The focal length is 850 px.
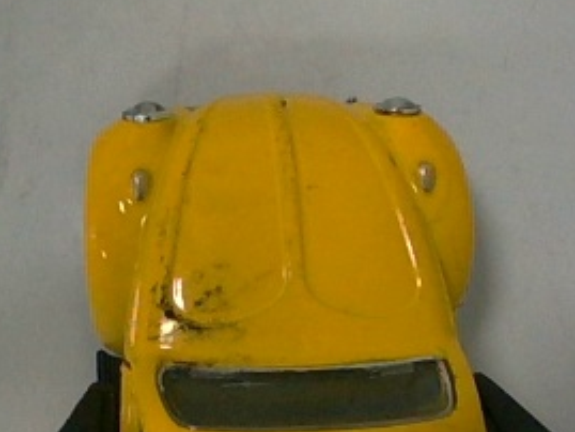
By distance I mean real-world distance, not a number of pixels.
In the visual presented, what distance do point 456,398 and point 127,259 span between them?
0.038 meters

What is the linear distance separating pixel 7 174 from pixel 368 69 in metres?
0.057

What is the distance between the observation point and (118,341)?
0.311ft

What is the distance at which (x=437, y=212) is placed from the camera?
0.103 metres

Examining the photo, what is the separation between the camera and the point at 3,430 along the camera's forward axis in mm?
110

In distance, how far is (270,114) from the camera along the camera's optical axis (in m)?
0.098

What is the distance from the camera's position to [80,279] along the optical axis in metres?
0.116

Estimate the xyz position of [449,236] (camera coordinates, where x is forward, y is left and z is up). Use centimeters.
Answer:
(10.3, -1.9, -0.2)

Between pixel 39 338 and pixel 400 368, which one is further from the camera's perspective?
pixel 39 338

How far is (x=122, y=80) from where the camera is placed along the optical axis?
125 millimetres

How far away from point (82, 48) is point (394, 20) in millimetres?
49

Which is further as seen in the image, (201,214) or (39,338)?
(39,338)

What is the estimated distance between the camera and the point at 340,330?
88 mm

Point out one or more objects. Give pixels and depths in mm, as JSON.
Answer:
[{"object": "beetle", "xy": [287, 270], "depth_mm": 90}]

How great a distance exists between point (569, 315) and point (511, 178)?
2.2 cm

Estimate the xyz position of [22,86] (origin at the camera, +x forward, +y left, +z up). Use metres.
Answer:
(0.122, 0.039, 0.019)

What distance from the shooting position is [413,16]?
138 mm
